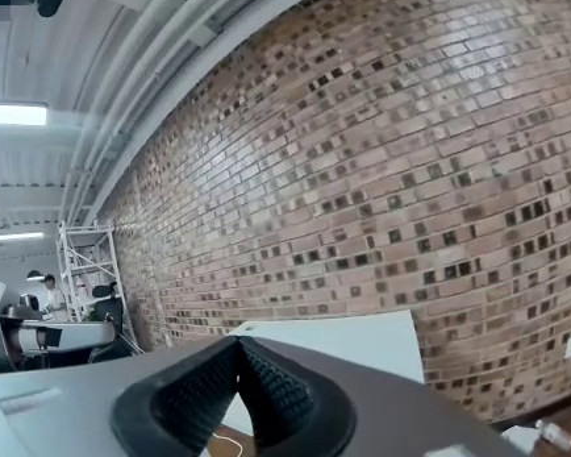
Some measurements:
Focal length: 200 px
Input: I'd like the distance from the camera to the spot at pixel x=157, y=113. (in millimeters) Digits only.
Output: 1359
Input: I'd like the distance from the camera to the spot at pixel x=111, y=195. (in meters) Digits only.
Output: 1.890
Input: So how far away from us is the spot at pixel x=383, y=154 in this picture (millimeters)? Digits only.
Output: 734
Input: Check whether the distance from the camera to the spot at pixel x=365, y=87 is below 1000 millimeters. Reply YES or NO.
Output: YES
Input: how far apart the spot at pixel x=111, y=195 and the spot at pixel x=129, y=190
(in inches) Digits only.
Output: 26.0
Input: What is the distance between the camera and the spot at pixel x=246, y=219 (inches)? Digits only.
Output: 39.7
